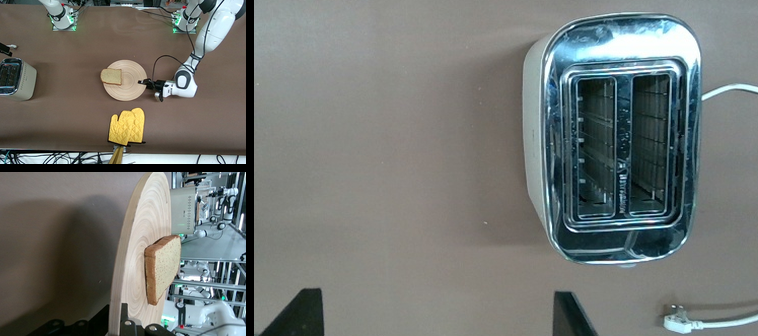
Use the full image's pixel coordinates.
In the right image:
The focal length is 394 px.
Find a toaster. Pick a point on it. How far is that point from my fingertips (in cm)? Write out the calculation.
Where the fingertips would meet: pixel (442, 300), depth ≈ 16.4 cm
Toaster: pixel (617, 134), depth ≈ 37.7 cm
Ahead = object depth − fingertip depth = 37.7 − 16.4 = 21.3 cm
Right of the fingertips ≈ 15.5 cm
Down from the fingertips ≈ -8.1 cm
Straight-line distance = √(ahead² + right² + down²) = √(21.3² + 15.5² + (-8.1)²) = 27.6 cm
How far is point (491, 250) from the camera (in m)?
0.59
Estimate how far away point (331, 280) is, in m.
0.60
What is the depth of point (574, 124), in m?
0.37
